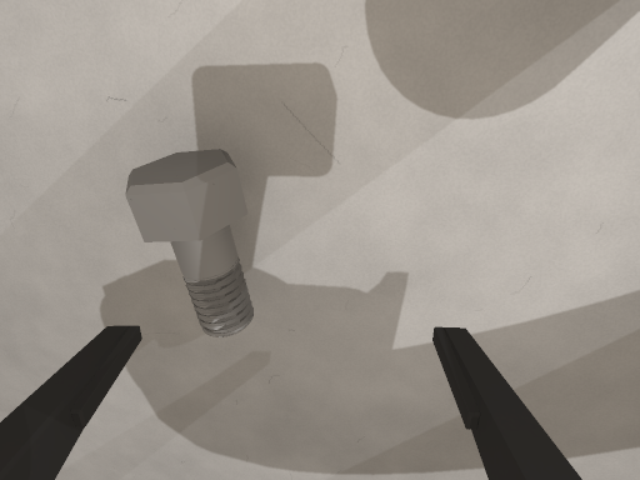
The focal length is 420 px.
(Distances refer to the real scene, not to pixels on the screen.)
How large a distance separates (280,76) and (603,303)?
0.129 metres

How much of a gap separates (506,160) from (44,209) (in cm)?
16.7

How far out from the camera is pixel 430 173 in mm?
127

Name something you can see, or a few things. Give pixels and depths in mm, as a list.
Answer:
- bolt (193,213): 113 mm

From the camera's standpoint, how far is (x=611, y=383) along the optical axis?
6.19 inches

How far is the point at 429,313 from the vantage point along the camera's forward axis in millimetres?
155

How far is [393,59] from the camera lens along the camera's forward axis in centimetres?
11.3

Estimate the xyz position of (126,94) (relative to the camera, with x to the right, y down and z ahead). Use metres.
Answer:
(-0.061, -0.046, 0.131)

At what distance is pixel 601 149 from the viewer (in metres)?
0.116

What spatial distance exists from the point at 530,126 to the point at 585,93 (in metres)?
0.015

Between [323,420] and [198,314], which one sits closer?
[198,314]

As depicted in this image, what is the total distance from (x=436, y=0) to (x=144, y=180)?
0.090m

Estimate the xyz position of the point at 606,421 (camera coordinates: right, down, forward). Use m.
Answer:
(0.116, 0.073, 0.168)

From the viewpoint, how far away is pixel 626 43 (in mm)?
102

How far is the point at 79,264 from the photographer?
0.570 feet

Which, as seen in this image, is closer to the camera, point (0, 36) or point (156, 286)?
point (0, 36)

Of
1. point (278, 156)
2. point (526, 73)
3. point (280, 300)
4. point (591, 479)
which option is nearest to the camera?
point (526, 73)

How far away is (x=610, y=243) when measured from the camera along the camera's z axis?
5.08 inches
